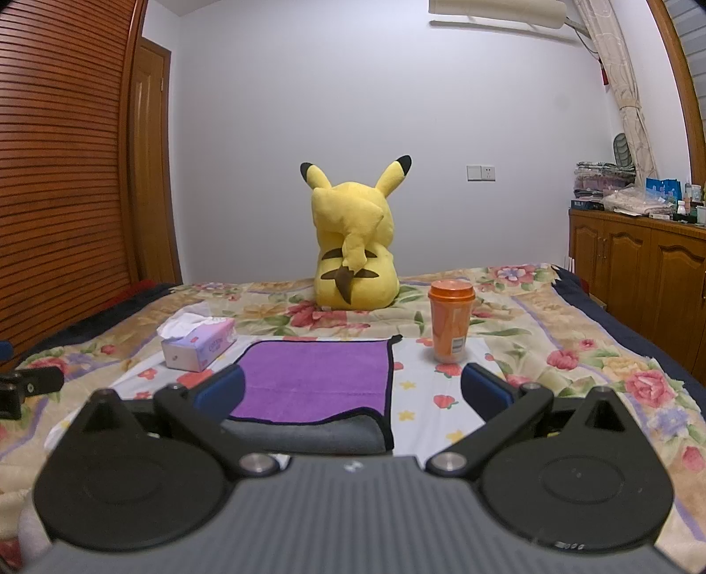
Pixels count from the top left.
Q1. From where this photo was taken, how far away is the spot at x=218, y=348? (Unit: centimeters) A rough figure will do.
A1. 60 centimeters.

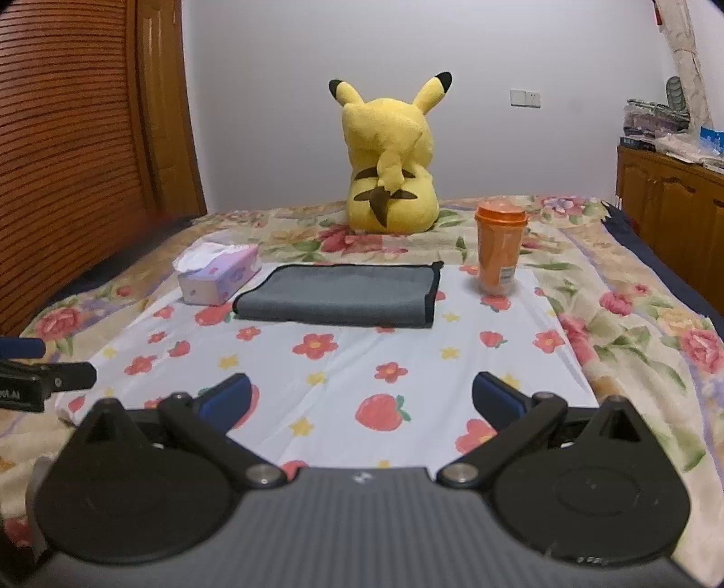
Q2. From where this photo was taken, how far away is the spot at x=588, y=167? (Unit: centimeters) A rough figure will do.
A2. 142 centimeters.

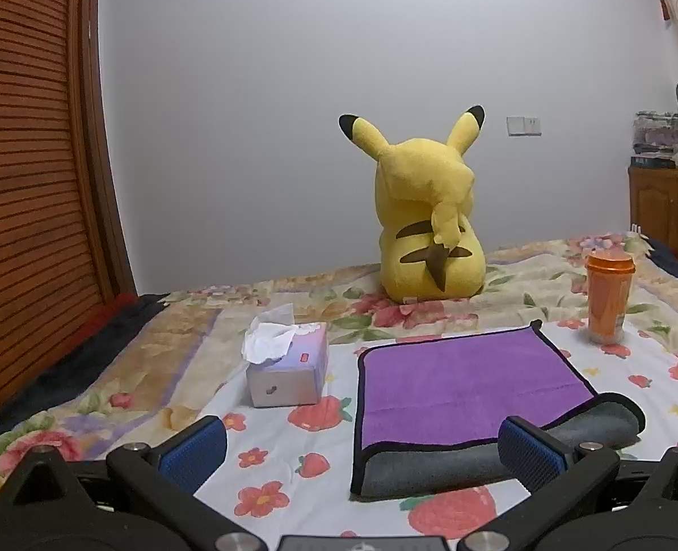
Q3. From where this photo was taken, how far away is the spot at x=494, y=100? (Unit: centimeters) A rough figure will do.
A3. 167 centimeters.

